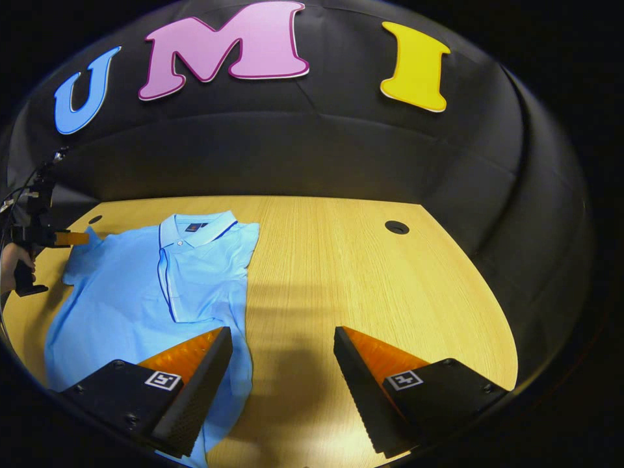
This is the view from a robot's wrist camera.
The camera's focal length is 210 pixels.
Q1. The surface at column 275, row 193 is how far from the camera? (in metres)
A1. 0.522 metres.

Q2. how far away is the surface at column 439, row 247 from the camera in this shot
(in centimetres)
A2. 38.4 centimetres.

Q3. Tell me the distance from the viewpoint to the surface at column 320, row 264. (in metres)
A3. 0.324 metres.

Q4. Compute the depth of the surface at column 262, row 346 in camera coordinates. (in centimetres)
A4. 19.7 centimetres.

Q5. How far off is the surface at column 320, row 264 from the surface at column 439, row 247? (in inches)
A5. 10.6 inches.

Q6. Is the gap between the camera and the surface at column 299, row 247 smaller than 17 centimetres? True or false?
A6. False.

